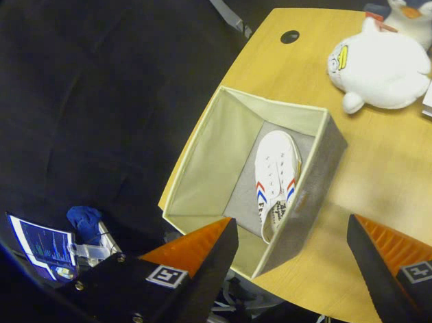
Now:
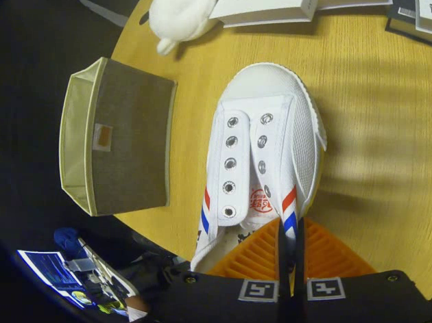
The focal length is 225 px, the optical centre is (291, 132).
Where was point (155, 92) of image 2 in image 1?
[336, 154]
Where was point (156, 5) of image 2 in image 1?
[362, 54]
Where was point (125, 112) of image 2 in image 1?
[317, 177]
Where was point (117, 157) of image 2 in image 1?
[292, 225]
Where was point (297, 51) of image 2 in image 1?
out of view
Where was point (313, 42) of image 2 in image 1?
out of view
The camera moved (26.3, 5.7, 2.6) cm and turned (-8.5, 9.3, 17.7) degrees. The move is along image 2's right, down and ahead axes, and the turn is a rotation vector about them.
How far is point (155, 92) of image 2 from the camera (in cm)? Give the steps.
Same point in image 1: (336, 154)
Lens distortion: too large to triangulate
Depth by eye: about 34.9 cm
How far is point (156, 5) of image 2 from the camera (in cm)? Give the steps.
Same point in image 1: (362, 54)
Lens distortion: too large to triangulate
Depth by eye: about 30.2 cm
